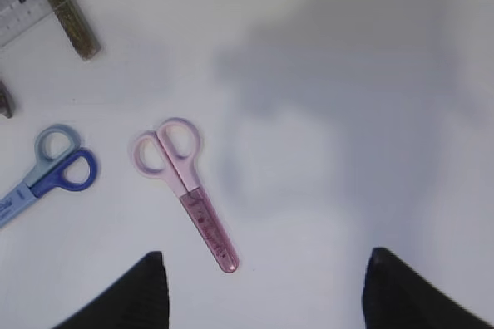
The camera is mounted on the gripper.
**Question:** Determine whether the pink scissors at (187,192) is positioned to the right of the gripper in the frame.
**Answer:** No.

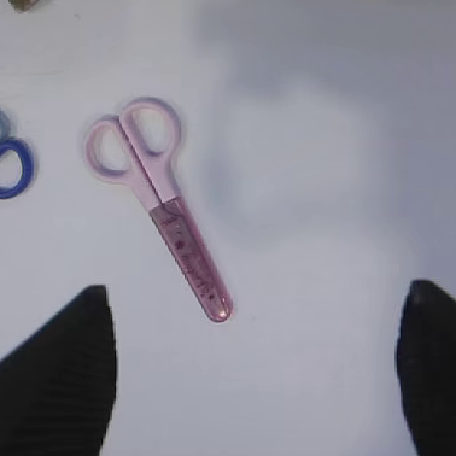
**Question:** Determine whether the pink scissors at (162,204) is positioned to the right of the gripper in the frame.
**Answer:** No.

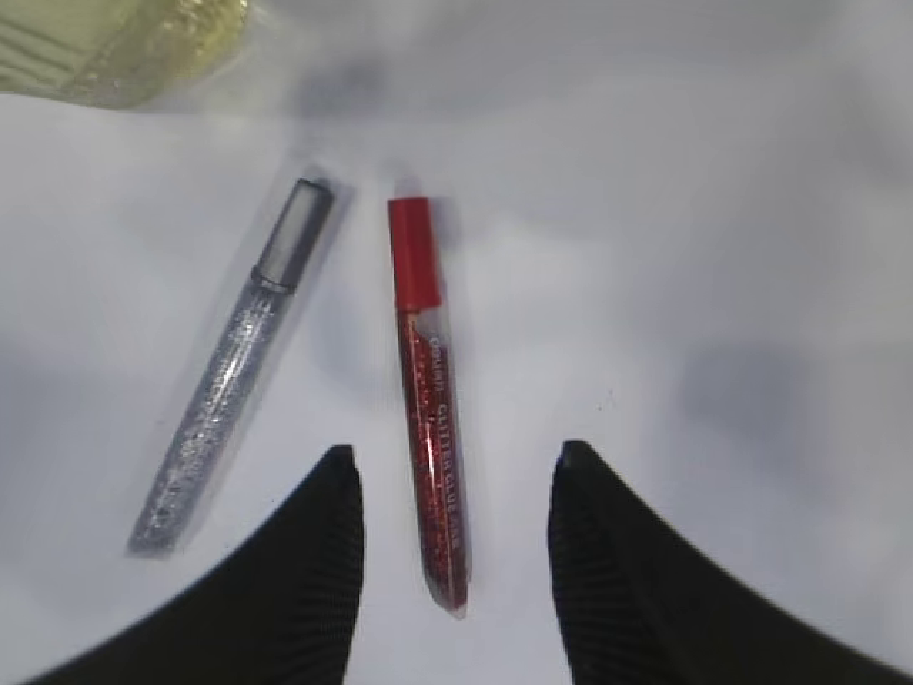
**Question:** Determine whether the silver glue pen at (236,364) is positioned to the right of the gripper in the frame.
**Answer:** No.

